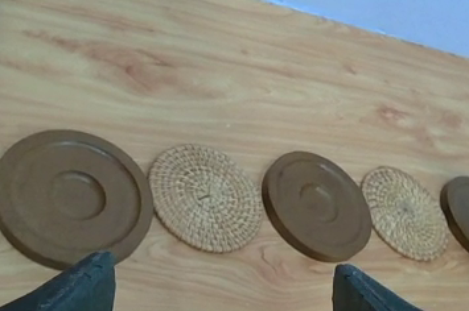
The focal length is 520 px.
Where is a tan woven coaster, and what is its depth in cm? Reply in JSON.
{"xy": [209, 206], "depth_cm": 40.8}
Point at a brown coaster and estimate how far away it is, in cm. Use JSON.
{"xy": [72, 197], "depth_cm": 35.6}
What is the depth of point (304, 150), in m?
0.503
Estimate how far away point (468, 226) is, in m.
0.542
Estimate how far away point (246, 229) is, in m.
0.413
